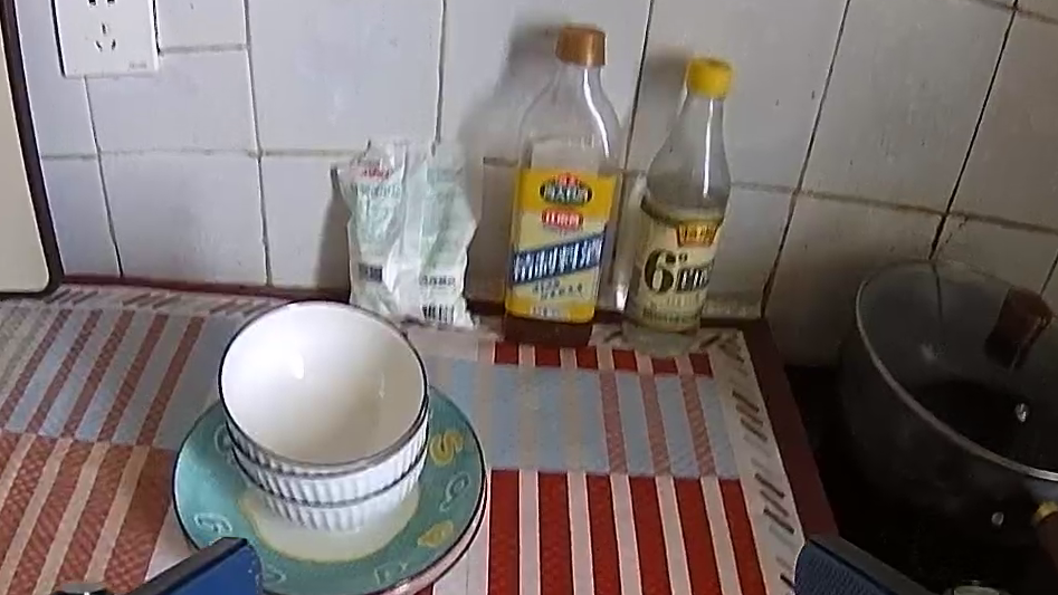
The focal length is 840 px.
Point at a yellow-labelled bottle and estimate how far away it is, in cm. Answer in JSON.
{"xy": [688, 173], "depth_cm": 60.8}
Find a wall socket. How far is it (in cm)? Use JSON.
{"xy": [105, 21], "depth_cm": 56.2}
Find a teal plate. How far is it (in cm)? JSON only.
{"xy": [316, 570], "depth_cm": 48.0}
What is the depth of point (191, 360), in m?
0.643
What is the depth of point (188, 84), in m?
0.609
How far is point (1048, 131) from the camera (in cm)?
62.2
